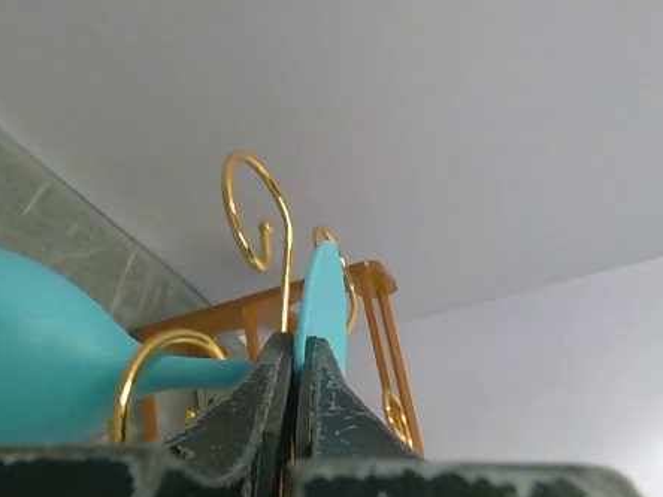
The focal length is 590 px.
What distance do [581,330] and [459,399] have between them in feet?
0.694

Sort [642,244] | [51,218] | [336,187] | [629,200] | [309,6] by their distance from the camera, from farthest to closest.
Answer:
[642,244] → [629,200] → [336,187] → [51,218] → [309,6]

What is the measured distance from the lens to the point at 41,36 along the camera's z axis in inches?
20.41

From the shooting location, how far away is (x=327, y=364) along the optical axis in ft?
0.383

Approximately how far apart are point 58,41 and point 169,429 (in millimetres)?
437

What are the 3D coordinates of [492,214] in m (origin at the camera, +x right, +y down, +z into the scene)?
(0.211, -0.045, 0.775)

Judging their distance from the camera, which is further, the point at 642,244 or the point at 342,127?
the point at 642,244

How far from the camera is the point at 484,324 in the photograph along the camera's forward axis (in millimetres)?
936

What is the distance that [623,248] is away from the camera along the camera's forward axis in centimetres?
86.7

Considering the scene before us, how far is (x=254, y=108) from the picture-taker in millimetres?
604

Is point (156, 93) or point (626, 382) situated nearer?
point (156, 93)

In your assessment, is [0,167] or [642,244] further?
[642,244]

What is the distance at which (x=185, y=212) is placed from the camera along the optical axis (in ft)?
2.376

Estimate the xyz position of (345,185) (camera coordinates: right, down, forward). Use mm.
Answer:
(17, -75, 709)

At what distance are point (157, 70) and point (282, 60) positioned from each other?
0.390ft

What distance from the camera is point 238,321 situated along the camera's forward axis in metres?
0.639

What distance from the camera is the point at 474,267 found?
87.4 centimetres

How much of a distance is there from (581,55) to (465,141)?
0.471 feet

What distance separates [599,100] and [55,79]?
21.82 inches

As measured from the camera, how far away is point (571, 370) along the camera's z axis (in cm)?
85.5

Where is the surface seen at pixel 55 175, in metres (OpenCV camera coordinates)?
(-0.302, -0.080, 0.641)

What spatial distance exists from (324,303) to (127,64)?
47.4cm

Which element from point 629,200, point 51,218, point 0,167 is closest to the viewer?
point 0,167
